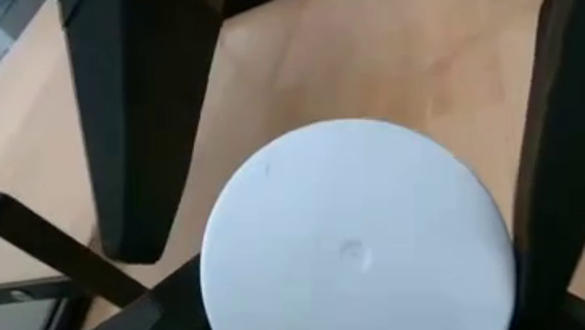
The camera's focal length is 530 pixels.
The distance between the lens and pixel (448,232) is 64 mm.
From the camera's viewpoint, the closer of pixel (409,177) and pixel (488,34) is pixel (409,177).
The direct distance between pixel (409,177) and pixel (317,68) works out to 368 mm.
